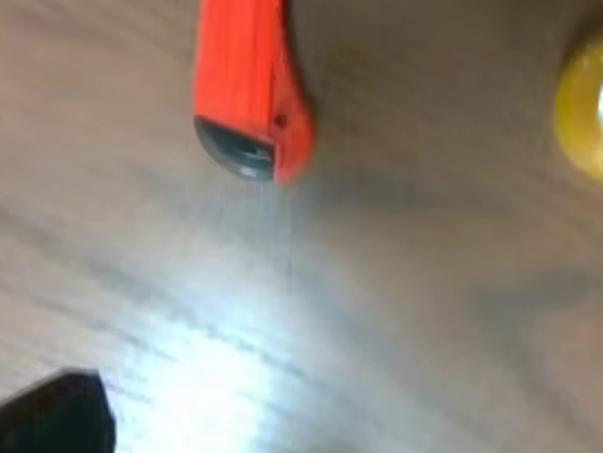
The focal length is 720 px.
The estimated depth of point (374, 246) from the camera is 24.8 cm.
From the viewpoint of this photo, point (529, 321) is 24.7 cm away.
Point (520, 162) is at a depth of 24.3 cm.
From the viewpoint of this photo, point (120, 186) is 25.2 cm away.
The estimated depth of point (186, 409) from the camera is 25.6 cm.
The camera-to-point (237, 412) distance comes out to 25.5 cm.
